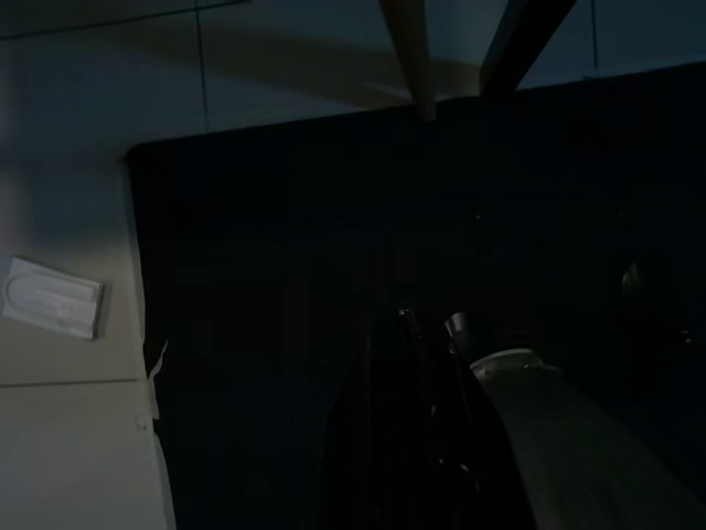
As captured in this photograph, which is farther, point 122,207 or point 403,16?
point 122,207

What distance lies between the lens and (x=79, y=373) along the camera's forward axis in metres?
0.743

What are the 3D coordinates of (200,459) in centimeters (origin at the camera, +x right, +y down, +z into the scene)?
(-25.4, 31.6, 72.2)

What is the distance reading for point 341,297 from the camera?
0.685m

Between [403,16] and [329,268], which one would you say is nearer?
[403,16]

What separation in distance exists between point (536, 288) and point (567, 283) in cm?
4.4

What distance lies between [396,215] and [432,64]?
0.227m

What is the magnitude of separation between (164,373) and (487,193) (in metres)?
0.577

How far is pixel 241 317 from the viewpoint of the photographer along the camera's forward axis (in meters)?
0.704

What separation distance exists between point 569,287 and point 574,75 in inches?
11.96

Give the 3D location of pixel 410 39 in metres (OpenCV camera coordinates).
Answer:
(0.053, -0.226, 0.449)

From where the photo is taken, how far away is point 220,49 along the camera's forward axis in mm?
701

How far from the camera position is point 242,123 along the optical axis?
69.5 centimetres

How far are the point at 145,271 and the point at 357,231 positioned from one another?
0.351 metres

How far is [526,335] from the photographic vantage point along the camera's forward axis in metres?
0.658

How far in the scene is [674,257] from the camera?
632mm

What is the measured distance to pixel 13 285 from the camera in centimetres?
74.9

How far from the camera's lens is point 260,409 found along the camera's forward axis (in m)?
0.706

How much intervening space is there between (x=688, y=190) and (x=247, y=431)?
2.434ft

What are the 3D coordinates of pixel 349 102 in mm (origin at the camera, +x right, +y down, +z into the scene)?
(-13, -243, 673)

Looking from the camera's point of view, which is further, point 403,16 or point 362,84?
point 362,84
